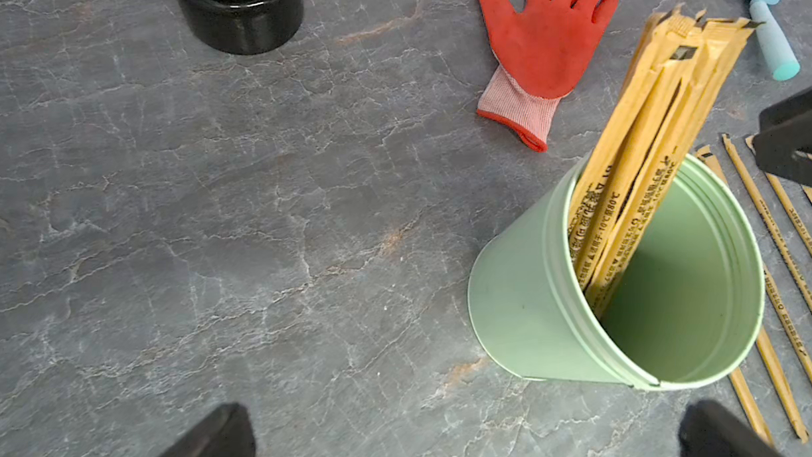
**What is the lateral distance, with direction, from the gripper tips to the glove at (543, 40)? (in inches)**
3.1 in right

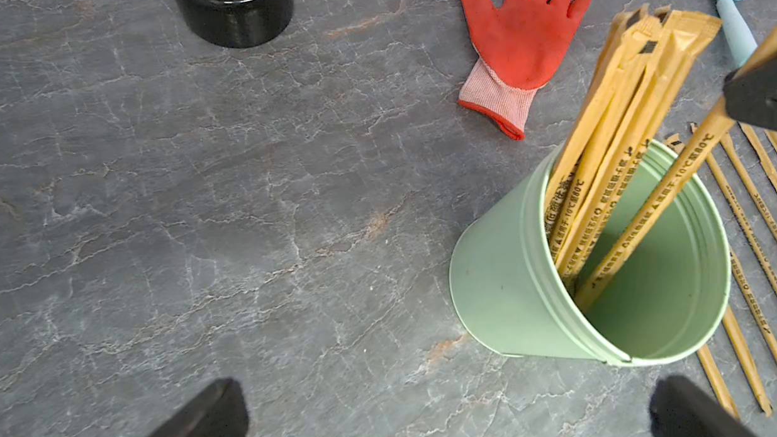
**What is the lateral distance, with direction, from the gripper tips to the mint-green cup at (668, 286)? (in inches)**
5.0 in right

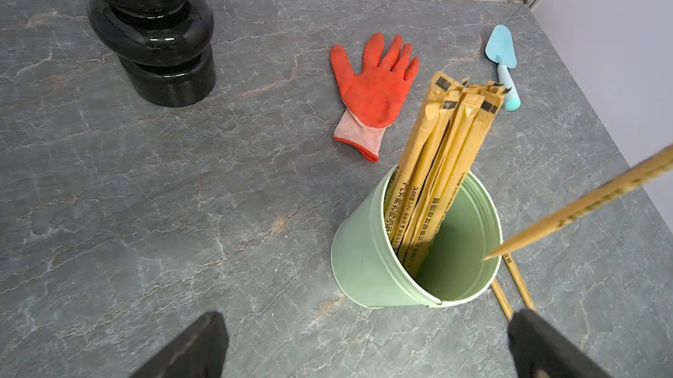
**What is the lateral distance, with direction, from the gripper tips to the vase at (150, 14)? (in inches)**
7.2 in left

